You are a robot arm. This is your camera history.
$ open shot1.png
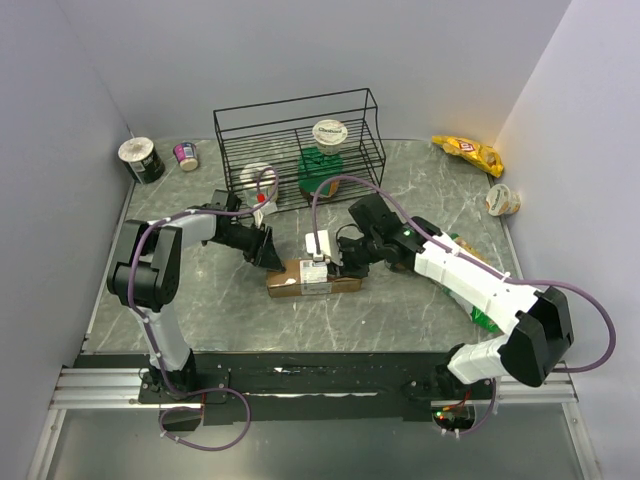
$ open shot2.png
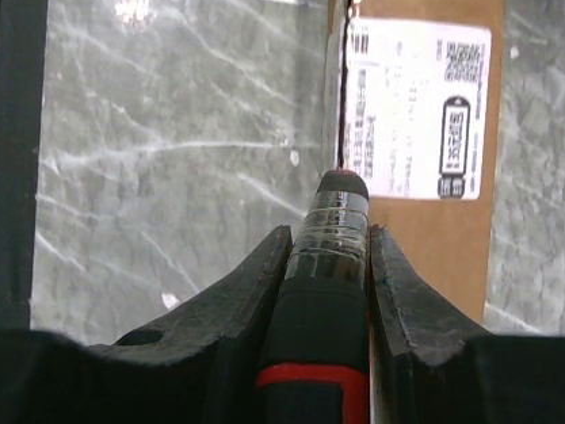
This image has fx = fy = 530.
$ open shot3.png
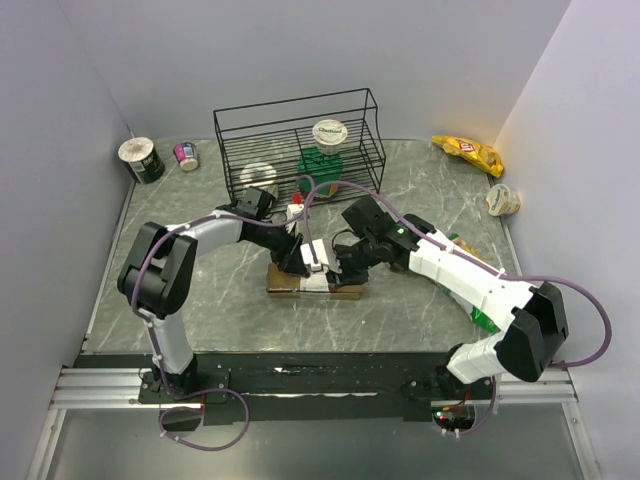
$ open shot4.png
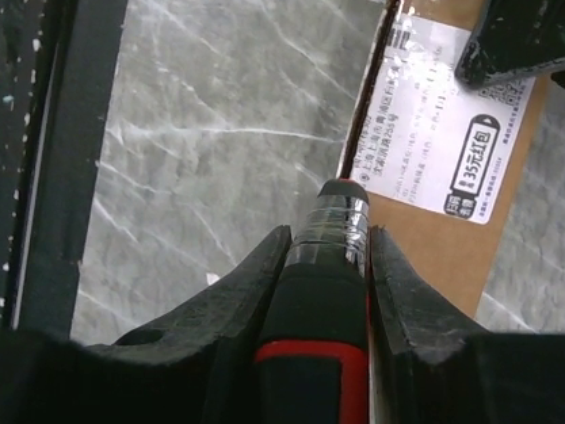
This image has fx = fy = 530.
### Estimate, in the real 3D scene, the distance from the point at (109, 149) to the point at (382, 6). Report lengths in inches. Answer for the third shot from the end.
Close to 6.5 inches.

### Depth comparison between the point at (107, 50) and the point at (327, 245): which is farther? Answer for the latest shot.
The farther one is the point at (107, 50).

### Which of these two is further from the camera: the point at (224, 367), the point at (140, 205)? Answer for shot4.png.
The point at (140, 205).

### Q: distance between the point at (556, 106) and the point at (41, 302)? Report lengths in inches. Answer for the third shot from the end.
About 12.4 inches, straight-line.

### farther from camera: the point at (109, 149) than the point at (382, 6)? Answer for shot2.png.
yes

